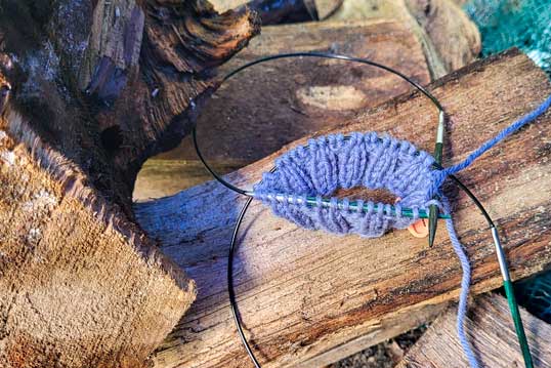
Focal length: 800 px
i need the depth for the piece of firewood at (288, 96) 59.1 centimeters
